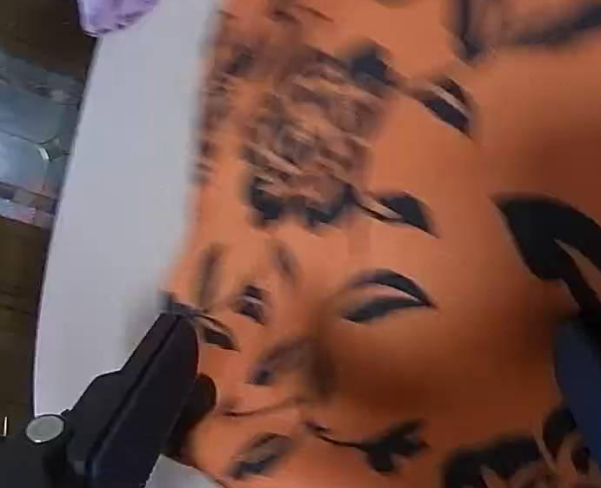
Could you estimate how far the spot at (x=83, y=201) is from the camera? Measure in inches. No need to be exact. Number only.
23

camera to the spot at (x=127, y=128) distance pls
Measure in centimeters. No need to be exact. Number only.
53

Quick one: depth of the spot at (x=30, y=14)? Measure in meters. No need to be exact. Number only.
0.92

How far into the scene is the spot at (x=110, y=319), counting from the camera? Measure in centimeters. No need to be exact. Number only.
43

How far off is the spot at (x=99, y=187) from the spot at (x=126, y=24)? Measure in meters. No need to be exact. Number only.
0.24

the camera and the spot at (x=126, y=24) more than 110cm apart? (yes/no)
no

